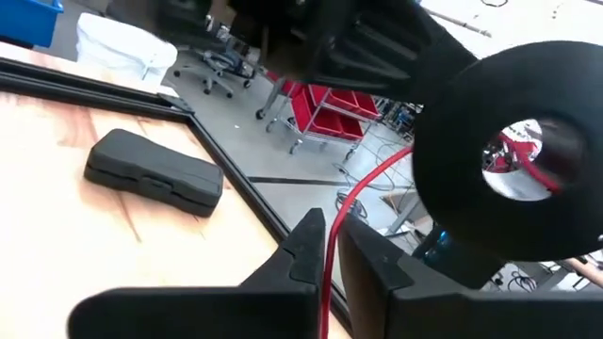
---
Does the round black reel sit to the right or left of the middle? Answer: right
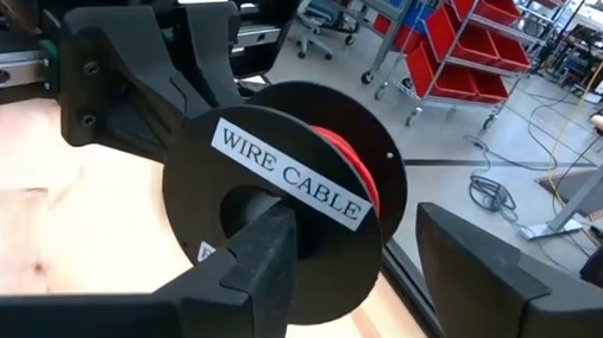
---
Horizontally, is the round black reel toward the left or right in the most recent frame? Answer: left
